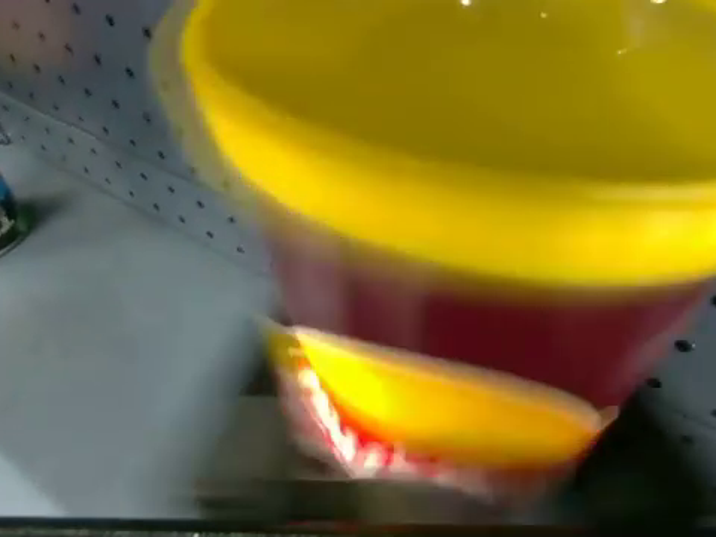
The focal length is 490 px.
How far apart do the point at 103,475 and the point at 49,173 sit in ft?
0.861

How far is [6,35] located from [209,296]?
22.4 centimetres

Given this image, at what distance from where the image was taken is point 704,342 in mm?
174

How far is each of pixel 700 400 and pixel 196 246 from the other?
0.293 m

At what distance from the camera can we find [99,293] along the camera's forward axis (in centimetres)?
30.5

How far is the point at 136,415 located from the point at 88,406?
0.025 metres

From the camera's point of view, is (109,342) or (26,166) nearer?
(109,342)

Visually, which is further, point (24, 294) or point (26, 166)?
point (26, 166)

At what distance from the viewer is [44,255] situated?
327 millimetres

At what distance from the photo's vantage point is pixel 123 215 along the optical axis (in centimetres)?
35.7

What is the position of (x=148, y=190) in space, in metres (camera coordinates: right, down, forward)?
(-0.141, -0.053, 0.341)

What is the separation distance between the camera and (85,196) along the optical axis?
371 mm

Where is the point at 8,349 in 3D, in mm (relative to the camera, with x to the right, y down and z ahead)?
(-189, 44, 275)

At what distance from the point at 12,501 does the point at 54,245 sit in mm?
171

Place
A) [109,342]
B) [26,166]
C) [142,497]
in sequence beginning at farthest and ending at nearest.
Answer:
[26,166], [109,342], [142,497]

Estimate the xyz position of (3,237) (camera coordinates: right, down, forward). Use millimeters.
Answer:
(-225, -19, 324)

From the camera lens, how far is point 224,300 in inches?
11.83

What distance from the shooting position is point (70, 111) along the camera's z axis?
0.343 meters

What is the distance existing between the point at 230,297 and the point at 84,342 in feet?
0.267

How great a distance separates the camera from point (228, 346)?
27.8 cm

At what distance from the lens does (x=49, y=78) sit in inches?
13.11

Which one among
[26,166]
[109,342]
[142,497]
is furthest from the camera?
[26,166]
